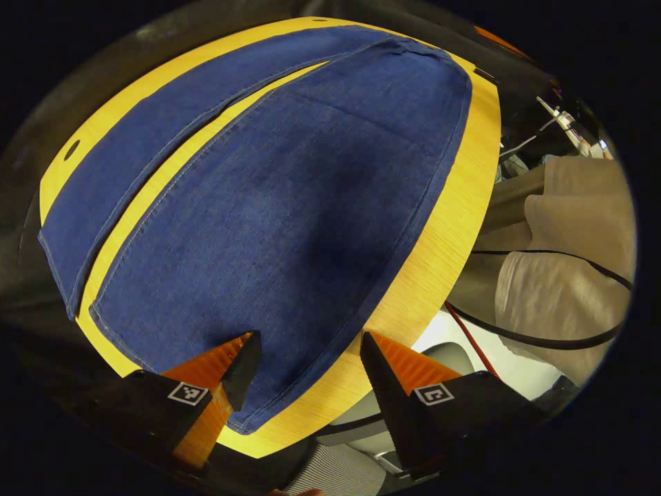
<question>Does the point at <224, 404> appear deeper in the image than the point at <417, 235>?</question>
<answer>no</answer>
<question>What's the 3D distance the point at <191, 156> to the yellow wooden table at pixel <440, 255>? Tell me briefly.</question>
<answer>Just about 212 mm.</answer>
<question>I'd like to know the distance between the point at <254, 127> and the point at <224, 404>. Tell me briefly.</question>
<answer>205 mm or so.</answer>
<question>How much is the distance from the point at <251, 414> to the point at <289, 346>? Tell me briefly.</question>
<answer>Straight line: 82 mm.</answer>
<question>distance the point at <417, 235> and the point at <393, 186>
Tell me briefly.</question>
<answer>Close to 41 mm.</answer>
